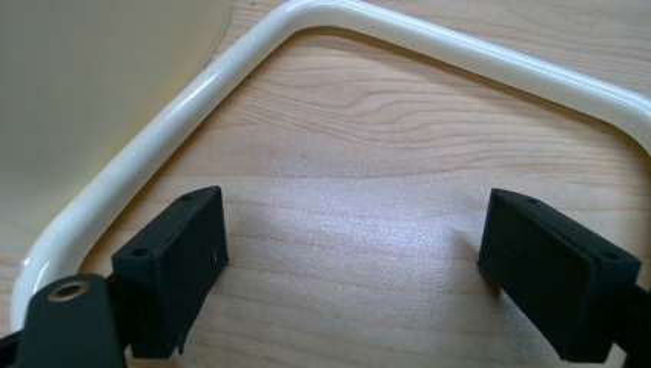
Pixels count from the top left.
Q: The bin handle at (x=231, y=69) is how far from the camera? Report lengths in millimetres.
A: I'd say 129 mm.
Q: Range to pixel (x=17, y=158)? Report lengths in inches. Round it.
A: I'd estimate 3 in.
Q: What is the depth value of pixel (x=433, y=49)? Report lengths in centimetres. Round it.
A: Around 14 cm.
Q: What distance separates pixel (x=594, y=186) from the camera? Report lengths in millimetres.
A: Roughly 114 mm from the viewpoint.
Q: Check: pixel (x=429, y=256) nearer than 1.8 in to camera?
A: No.
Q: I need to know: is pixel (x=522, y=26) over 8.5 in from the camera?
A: No.
